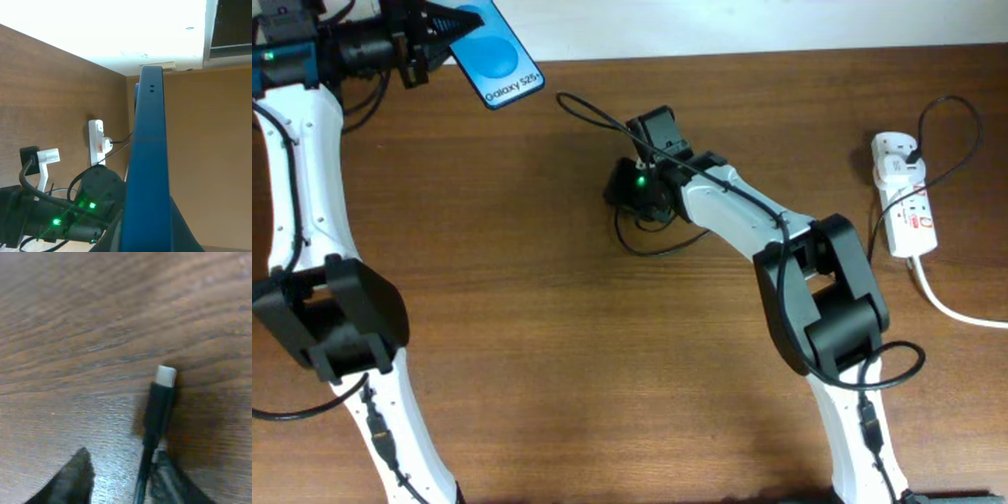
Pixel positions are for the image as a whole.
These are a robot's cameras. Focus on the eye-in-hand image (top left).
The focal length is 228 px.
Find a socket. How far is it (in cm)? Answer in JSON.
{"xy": [96, 143], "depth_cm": 71.2}
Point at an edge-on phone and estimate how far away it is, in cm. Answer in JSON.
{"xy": [150, 161], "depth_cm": 8.4}
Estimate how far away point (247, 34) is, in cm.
73.2
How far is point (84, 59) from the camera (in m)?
0.709
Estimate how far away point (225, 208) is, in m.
1.029
